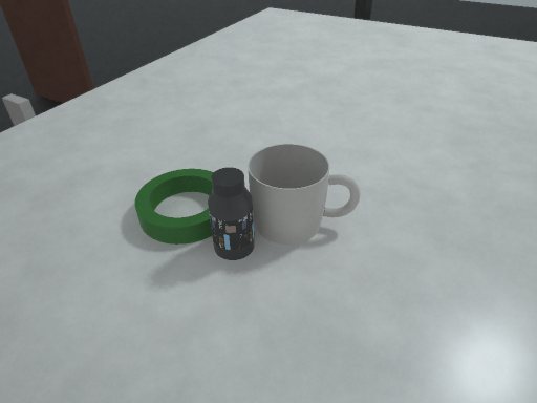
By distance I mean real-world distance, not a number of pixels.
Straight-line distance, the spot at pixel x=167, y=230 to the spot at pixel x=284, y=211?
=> 0.123m
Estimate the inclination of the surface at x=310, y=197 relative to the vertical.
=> 1 degree
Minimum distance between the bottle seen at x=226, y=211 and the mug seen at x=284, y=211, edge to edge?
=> 0.006m
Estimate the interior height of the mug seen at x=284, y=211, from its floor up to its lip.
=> 0.073m
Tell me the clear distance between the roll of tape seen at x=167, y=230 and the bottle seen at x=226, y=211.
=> 0.006m
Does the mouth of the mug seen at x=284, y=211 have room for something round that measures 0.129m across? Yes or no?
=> no
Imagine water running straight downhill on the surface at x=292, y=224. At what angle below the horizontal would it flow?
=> 86 degrees
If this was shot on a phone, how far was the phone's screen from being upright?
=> 39 degrees
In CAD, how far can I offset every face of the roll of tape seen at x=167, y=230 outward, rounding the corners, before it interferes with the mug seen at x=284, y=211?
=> 0.025m
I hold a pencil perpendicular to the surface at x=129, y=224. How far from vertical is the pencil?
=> 0 degrees
